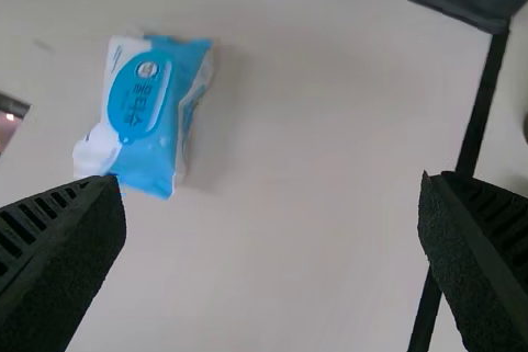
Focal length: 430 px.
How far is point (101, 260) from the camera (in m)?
0.100
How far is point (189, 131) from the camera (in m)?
0.388
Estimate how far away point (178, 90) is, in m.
0.347
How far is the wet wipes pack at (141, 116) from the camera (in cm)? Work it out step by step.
True size ≈ 12.8 cm
Edge pixels: (123, 184), (163, 37)
Size in the image = √((163 − 123)² + (184 − 37)²) = 152 px
Distance from the camera = focal length × true size ÷ size in the image = 430 × 12.8 ÷ 152 = 36.2 cm
